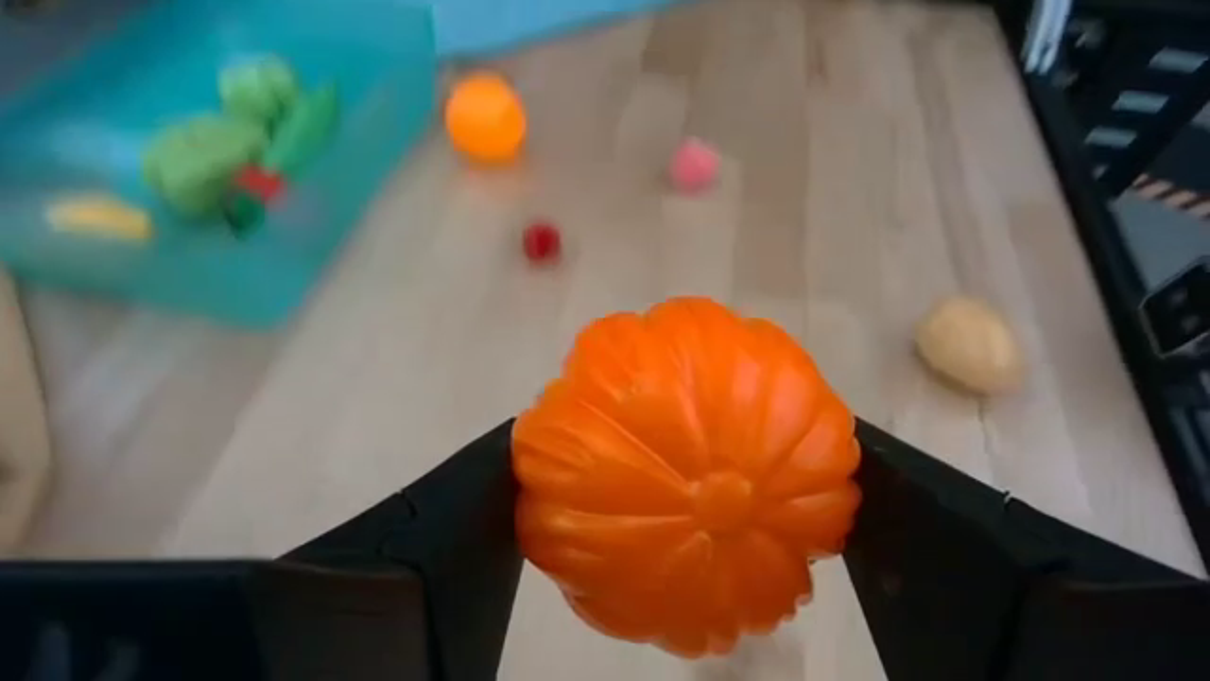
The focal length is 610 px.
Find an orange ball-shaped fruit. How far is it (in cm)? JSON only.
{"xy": [484, 112], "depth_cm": 39.9}
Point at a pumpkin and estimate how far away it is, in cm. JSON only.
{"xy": [687, 453], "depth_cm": 8.4}
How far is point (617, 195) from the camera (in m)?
0.410
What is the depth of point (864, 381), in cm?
33.7
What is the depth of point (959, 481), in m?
0.078
